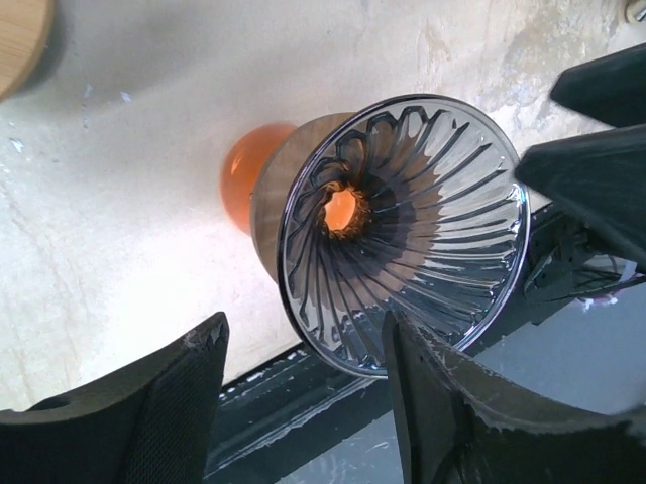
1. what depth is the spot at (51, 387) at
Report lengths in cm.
31.7 cm
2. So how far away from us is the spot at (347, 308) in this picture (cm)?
19.1 cm
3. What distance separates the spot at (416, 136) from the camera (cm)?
17.1 cm
